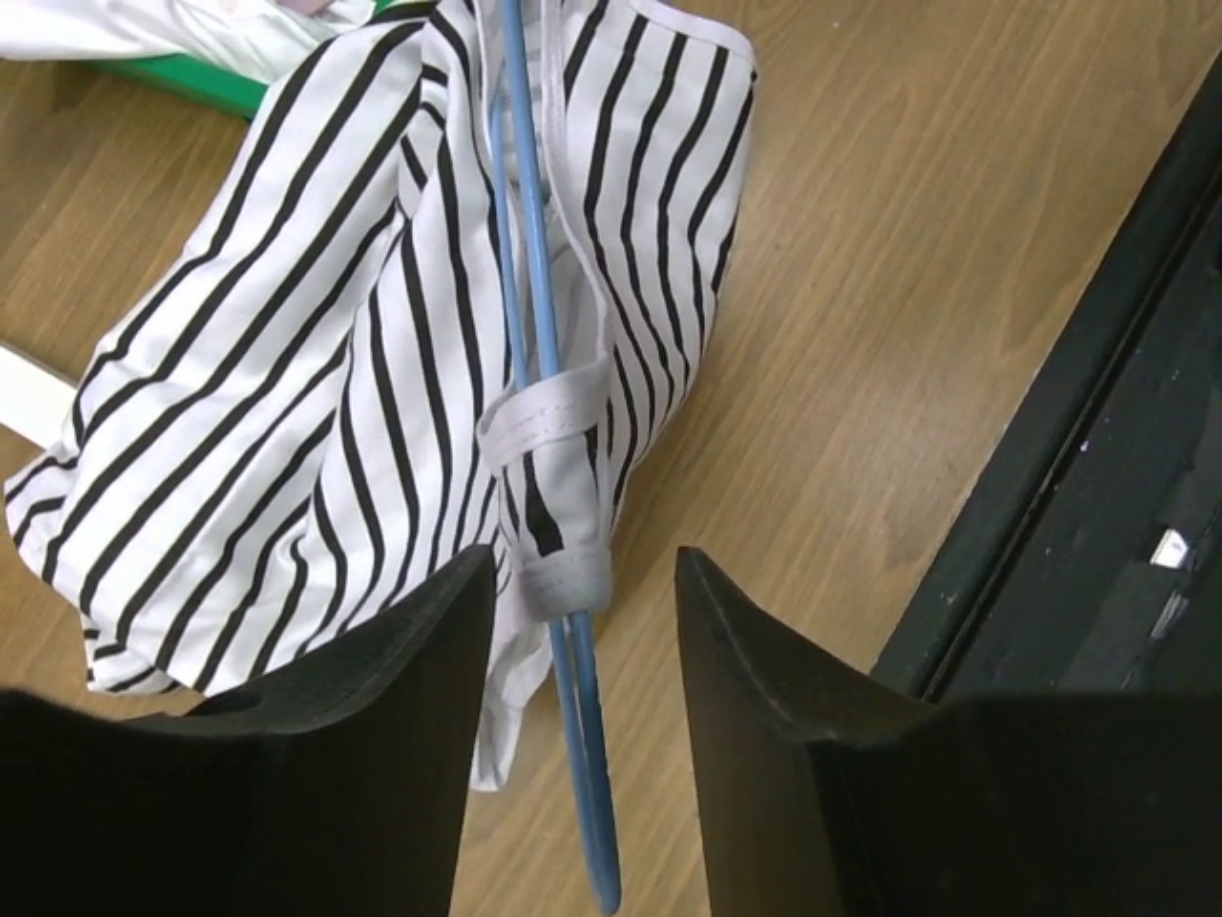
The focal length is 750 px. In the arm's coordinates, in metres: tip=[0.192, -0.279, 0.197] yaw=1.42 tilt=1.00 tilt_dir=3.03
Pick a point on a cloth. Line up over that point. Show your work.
Cloth: pixel (298, 428)
Going straight down, the gripper lands at: (592, 561)
Offset right in the picture: about -0.138 m
Offset up in the picture: about 0.056 m
Picture right, in the arm's axes = (cos(yaw), sin(yaw)) = (cos(1.42), sin(1.42)) = (0.150, 0.989)
Picture up, in the arm's axes = (-sin(yaw), cos(yaw)) = (-0.989, 0.150)
Move = offset right * picture right + offset up * picture up = -0.138 * (0.150, 0.989) + 0.056 * (-0.989, 0.150) = (-0.076, -0.128) m
New position = tip + move = (0.192, -0.279) + (-0.076, -0.128) = (0.116, -0.407) m
Distance to move = sqrt((-0.076)^2 + (-0.128)^2) = 0.149 m
Already lined up (within 0.02 m)? 0.149 >= 0.02, so no
